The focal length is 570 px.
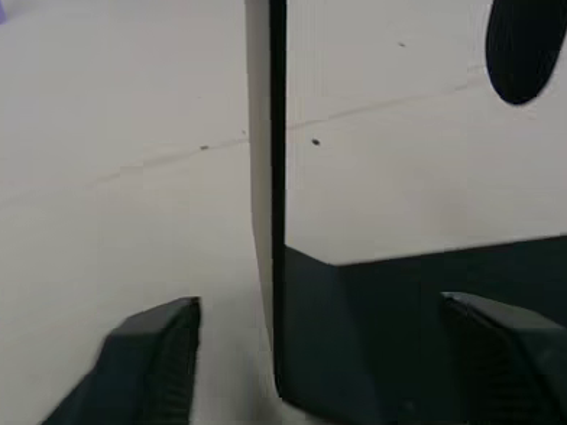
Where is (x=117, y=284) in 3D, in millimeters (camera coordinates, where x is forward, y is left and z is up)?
(163, 48, -21)

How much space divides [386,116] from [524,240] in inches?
3.52

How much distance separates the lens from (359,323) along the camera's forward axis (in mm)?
145

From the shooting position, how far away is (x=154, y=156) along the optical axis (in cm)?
22.1

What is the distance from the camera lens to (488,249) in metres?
0.170

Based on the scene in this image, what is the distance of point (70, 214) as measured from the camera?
0.632ft

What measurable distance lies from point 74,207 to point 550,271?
0.506 ft

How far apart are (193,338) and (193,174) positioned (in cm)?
12.6

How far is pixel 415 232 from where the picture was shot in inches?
7.06

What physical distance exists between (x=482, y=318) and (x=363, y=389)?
5.4cm

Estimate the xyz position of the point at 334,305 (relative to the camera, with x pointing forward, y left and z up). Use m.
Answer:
(0.149, -0.013, -0.025)

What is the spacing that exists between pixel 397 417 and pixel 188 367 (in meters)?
0.058

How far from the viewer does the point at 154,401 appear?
6.5cm

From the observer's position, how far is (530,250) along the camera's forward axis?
0.168 m

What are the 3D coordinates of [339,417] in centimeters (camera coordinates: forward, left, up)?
(12.2, -1.2, -4.5)

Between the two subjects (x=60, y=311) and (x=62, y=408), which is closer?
(x=62, y=408)

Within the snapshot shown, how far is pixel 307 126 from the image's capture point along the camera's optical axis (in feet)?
0.777

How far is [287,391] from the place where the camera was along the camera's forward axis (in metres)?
0.125
